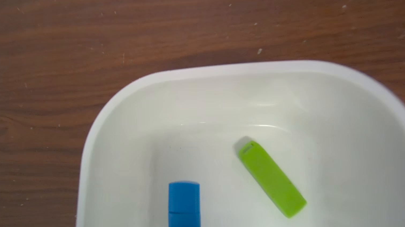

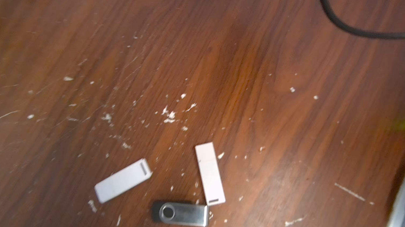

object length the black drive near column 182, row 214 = 0.056 m
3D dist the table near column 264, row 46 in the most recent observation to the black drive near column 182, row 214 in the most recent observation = 0.193 m
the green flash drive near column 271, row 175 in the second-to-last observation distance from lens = 0.142 m
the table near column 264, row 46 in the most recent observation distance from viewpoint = 0.205 m
